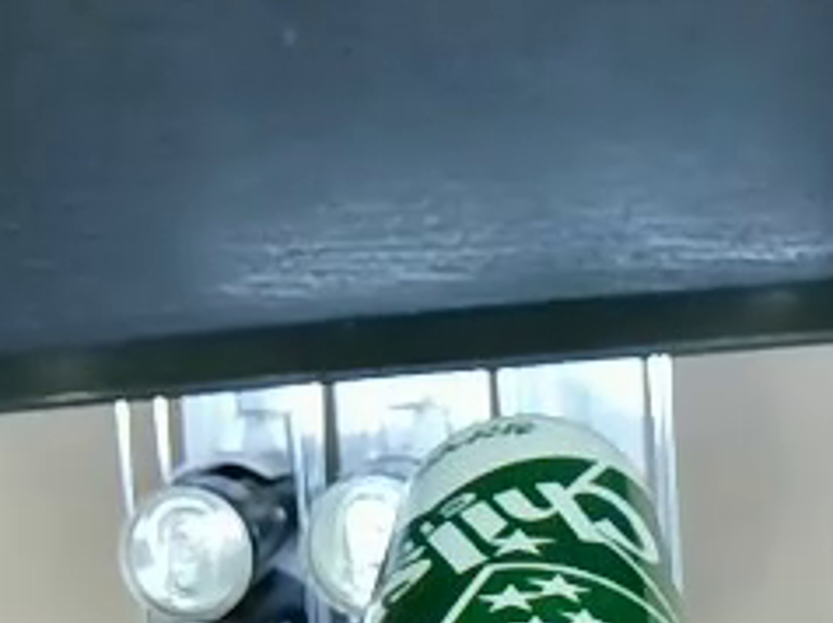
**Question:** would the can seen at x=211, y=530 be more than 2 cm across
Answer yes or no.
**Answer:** Yes.

